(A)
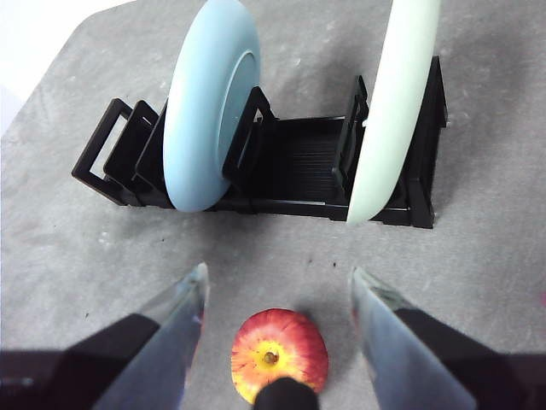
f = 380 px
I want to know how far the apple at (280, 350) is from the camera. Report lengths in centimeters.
27.3
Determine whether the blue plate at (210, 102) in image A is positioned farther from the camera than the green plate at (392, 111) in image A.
Yep
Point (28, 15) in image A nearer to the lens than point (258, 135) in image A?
Nope
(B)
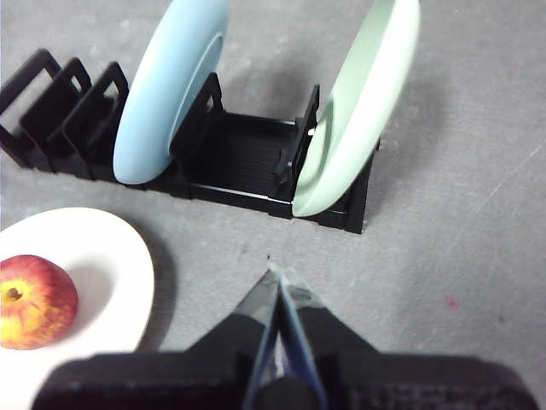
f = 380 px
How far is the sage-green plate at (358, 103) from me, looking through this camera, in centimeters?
22.7
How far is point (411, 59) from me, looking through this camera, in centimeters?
24.2
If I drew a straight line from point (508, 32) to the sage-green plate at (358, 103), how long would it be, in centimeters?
40.4
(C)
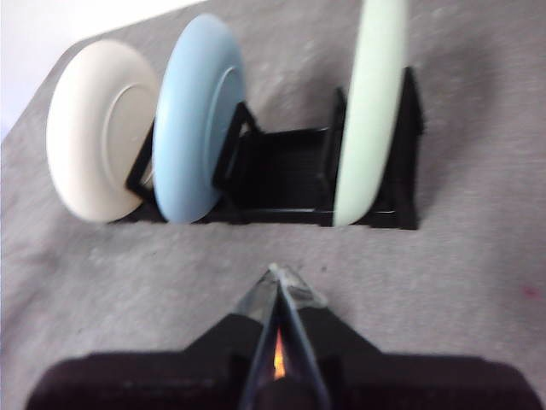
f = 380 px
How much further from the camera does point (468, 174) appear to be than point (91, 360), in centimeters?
29.2
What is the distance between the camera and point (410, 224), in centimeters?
33.7
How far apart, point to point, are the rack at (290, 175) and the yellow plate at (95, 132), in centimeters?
20.3
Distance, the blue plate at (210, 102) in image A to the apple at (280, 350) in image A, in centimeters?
18.8
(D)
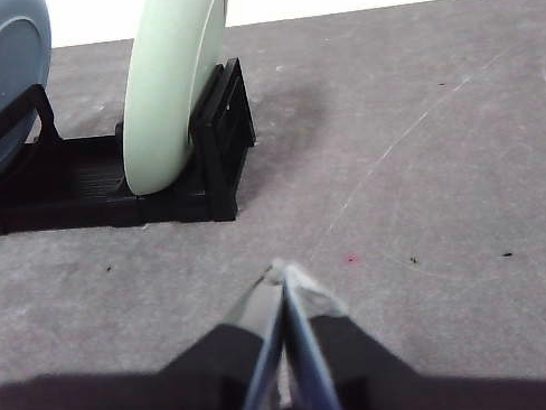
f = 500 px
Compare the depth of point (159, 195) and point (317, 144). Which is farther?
point (317, 144)
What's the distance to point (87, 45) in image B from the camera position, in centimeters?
58.5
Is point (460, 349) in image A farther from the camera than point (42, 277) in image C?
Nope
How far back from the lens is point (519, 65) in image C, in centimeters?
38.1
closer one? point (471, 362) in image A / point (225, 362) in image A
point (471, 362) in image A
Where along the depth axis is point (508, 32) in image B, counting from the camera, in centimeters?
49.9
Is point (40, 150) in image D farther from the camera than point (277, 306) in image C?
Yep
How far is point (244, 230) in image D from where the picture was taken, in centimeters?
35.5
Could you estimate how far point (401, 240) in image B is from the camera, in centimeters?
35.5
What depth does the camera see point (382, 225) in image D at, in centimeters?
33.3
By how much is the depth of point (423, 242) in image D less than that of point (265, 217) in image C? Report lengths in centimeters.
9.4
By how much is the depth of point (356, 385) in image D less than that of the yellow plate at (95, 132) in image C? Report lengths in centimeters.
31.4
